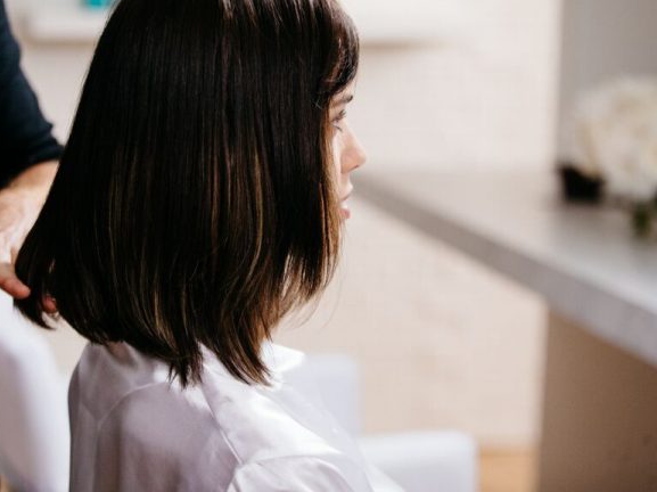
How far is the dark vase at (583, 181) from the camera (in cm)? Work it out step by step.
Edges: (561, 183), (603, 183)
True span ≈ 7.8 cm
Span in the image = 603 - 561 = 42 px
Focal length ≈ 1100 px
Depth = focal length × true span / span in the image = 1100 × 7.8 / 42 = 204.3 cm
